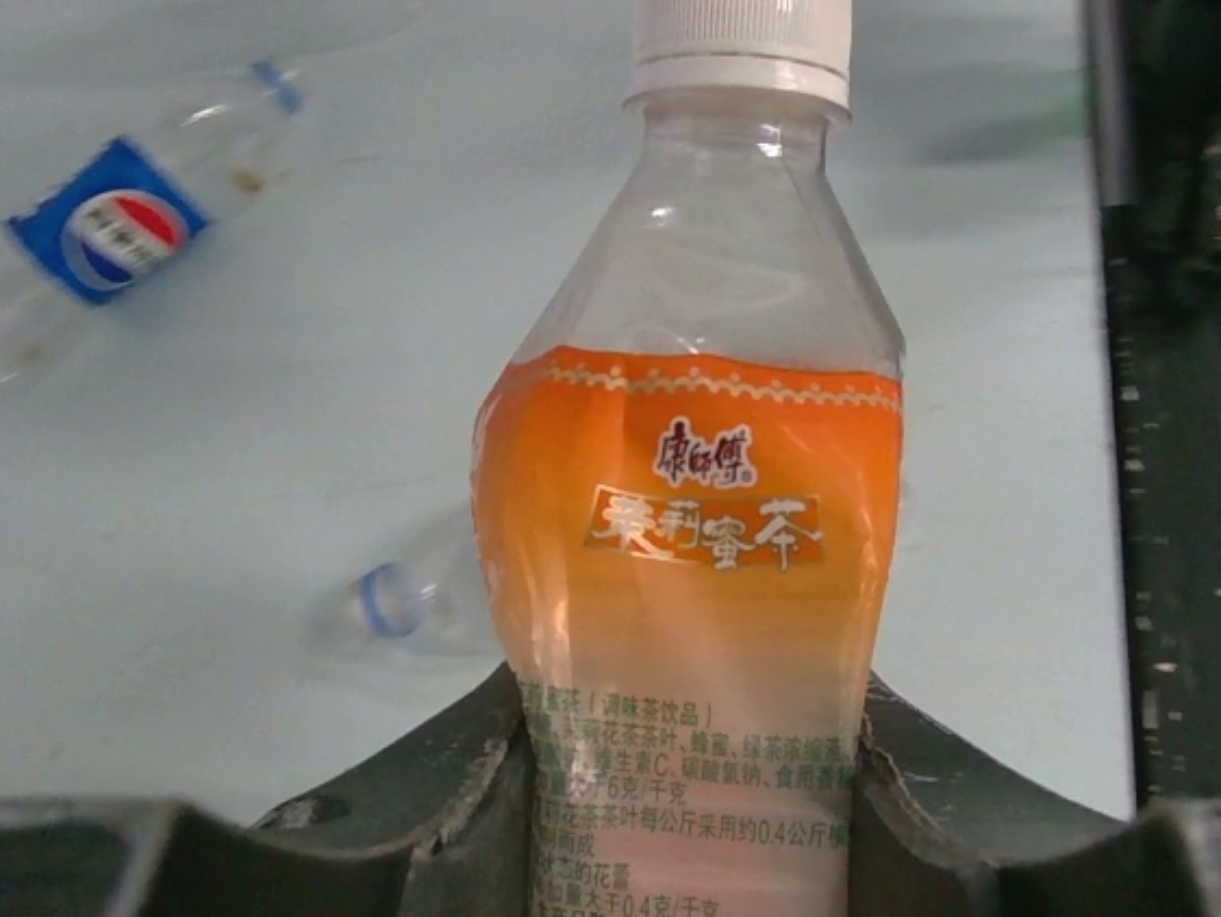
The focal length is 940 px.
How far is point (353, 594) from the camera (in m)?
0.42
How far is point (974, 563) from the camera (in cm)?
37.9
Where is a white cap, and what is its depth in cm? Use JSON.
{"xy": [768, 44], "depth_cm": 11.6}
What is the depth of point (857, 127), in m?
0.47
